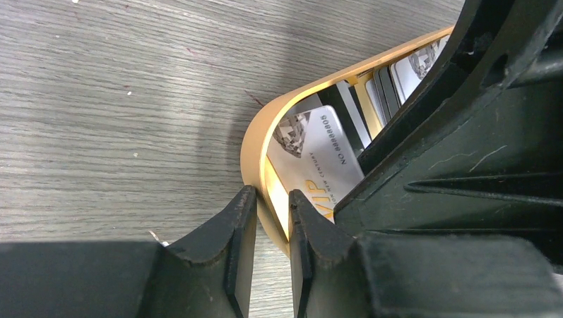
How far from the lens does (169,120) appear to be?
15.5 centimetres

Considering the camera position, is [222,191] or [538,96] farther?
[222,191]

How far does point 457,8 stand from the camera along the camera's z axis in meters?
0.229

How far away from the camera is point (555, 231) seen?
0.099 metres

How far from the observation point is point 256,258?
182 mm

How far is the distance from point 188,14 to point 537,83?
0.146m

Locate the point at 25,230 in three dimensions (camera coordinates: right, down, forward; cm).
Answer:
(-11.6, 3.2, 13.4)

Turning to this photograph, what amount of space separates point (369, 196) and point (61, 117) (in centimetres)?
13.9

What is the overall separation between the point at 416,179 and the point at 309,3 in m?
0.128

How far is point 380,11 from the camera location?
20.2 cm

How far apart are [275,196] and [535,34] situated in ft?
0.424

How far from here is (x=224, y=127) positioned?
167mm

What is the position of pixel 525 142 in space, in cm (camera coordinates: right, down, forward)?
(7.2, -0.5, 9.0)

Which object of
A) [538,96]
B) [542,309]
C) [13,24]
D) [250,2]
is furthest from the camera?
[250,2]

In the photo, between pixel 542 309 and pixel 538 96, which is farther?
pixel 538 96

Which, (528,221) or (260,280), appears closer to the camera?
(528,221)

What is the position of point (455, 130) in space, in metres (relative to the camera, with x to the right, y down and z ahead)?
(0.052, -0.009, 0.092)

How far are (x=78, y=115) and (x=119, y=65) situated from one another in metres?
0.030

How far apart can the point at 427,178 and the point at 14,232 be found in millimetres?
174

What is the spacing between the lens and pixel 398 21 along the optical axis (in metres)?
0.208

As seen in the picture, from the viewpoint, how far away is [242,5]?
165mm

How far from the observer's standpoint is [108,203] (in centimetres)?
14.7

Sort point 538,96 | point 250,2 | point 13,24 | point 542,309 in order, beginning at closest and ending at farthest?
point 542,309 → point 538,96 → point 13,24 → point 250,2
